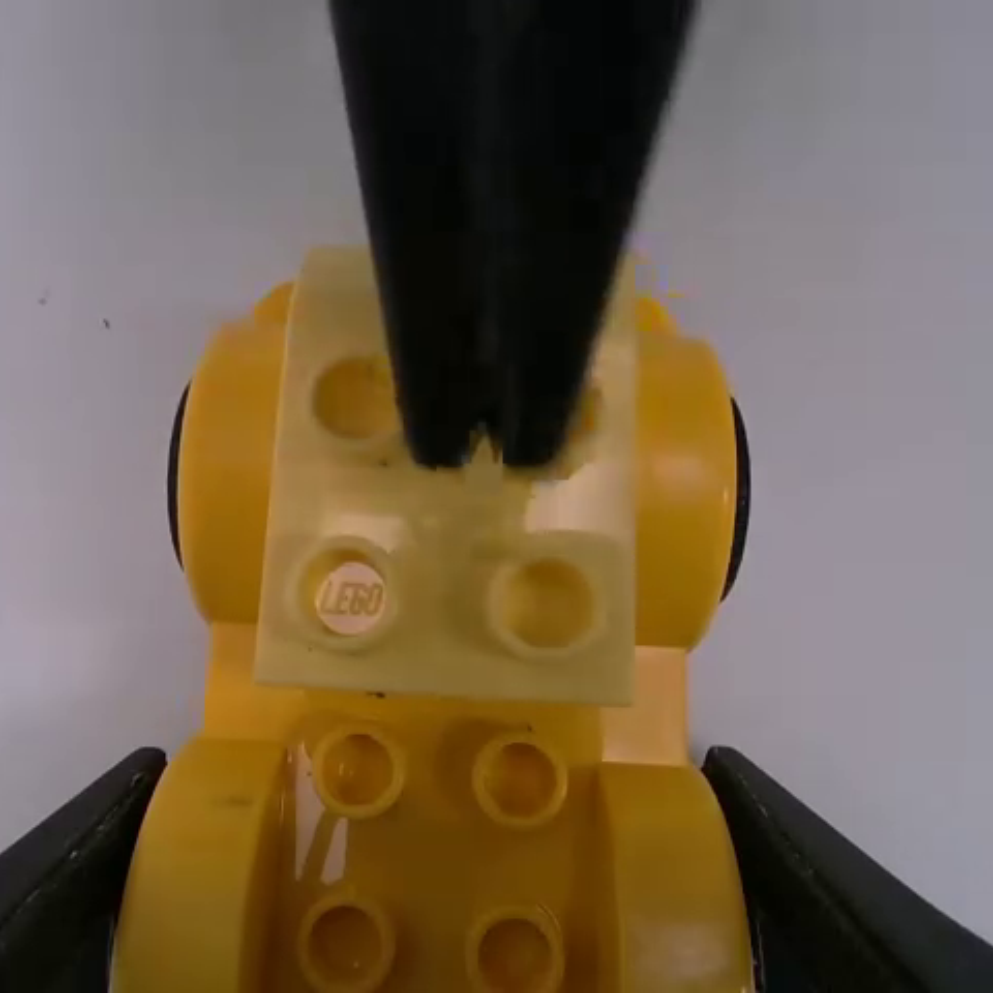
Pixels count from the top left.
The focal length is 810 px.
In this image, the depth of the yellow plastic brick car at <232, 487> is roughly 79 mm.
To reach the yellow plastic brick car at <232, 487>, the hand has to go left.
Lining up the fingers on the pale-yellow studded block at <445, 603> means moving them 2 mm right and 35 mm up.
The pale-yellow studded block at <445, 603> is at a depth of 68 mm.
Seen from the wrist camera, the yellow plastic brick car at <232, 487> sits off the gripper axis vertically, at 40 mm up.
